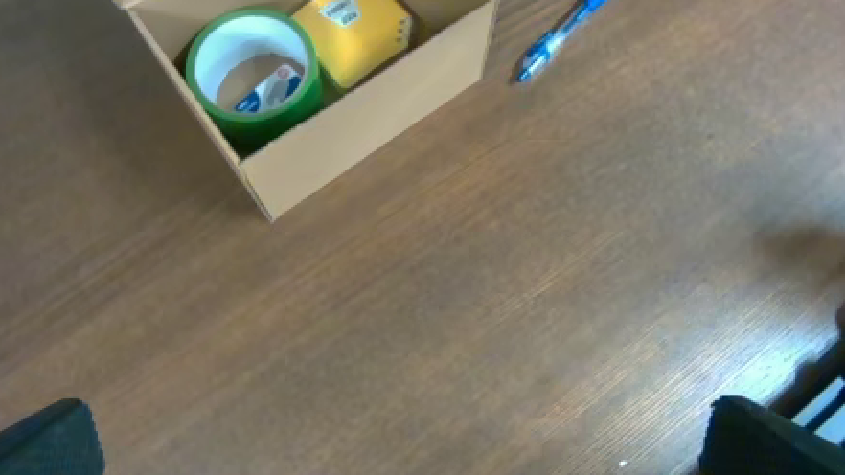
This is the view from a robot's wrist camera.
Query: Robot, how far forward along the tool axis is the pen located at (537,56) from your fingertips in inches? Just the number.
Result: 16.1
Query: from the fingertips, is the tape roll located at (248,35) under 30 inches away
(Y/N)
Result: Y.
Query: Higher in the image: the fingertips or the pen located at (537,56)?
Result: The pen located at (537,56).
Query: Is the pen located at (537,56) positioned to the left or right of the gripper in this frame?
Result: right
